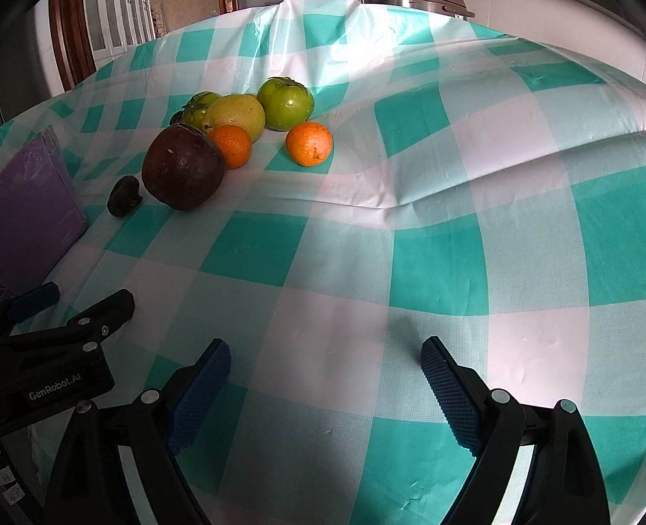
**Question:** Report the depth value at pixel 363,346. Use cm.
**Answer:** ~12.3 cm.

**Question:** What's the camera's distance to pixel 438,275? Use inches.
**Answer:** ~5.7 in.

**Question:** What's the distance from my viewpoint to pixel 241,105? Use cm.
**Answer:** ~21.4 cm.

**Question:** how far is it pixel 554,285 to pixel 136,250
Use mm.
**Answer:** ~283 mm.

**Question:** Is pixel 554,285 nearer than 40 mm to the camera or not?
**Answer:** No.

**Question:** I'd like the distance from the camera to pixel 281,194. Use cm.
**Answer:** ~19.8 cm.

